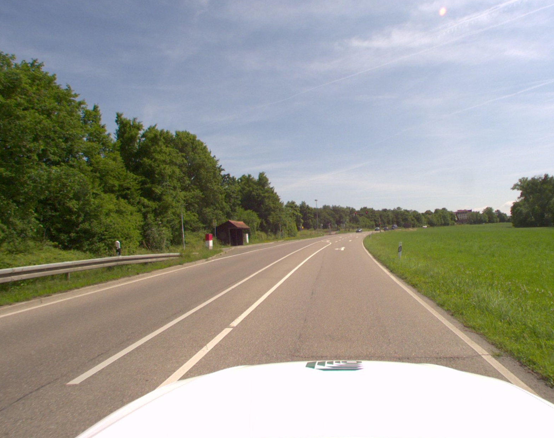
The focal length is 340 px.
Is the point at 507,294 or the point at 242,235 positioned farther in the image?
the point at 242,235

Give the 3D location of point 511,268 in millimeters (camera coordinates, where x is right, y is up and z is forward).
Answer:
(7712, -1602, 10236)

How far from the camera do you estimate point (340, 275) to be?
11332mm

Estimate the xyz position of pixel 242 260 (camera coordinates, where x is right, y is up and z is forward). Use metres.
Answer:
(-1.75, -2.21, 18.94)

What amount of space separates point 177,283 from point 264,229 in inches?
2119

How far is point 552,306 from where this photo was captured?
15.9 feet

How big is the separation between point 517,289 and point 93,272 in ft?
39.8

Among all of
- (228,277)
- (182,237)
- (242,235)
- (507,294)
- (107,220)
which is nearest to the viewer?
(507,294)

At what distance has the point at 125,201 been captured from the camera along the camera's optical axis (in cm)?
2524

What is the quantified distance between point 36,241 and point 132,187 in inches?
406

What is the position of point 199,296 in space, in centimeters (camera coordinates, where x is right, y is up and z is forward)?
(-179, -186, 861)

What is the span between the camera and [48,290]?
9293 millimetres

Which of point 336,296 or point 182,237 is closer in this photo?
point 336,296

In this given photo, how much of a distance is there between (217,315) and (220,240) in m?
36.5

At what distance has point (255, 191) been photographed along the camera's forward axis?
63191 mm

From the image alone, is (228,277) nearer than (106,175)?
Yes

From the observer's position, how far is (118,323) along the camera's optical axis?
636cm

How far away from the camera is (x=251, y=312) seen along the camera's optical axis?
6.64 metres

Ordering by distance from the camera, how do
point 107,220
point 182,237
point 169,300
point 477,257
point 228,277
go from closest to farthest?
point 169,300, point 228,277, point 477,257, point 107,220, point 182,237

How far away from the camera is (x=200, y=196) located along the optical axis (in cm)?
3907

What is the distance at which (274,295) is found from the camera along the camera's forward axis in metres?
8.37

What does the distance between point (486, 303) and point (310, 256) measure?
50.9ft

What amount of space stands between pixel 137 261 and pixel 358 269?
8.49 meters
